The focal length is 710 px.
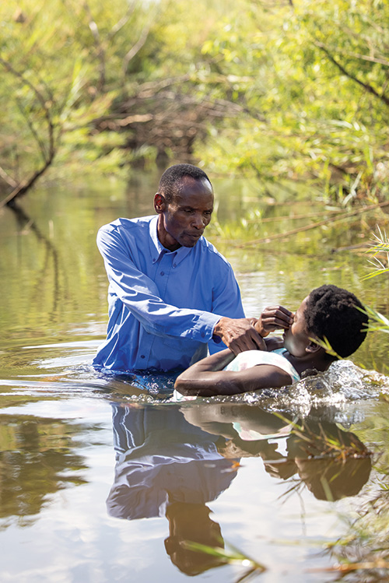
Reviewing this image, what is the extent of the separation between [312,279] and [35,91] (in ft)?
21.4

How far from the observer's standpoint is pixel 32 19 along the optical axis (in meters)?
13.1

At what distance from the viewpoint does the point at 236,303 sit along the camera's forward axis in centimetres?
400

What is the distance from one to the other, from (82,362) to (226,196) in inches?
455

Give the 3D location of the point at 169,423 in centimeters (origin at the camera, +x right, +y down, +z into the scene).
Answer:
(-12, 61, 332)

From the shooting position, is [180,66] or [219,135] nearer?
[219,135]

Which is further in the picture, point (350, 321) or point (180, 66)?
point (180, 66)

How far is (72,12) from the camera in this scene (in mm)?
17500

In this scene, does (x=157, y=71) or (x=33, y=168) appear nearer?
(x=33, y=168)

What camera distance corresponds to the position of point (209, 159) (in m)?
10.3

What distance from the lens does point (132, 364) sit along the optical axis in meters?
4.07

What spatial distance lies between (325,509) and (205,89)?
30.7 feet

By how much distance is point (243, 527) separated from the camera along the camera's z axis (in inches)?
90.0

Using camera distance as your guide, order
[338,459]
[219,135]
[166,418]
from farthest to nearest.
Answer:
[219,135], [166,418], [338,459]

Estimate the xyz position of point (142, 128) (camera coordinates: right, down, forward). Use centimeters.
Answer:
(-142, -448, 1956)

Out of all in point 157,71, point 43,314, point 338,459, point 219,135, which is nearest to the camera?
point 338,459

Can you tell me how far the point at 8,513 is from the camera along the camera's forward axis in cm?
244

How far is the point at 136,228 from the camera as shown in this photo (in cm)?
412

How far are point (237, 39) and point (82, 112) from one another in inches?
182

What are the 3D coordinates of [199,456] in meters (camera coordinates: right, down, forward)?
(0.02, 0.67, 2.89)

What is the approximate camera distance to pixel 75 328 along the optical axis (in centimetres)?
537

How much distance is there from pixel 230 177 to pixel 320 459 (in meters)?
8.43

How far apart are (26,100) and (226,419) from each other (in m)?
11.0
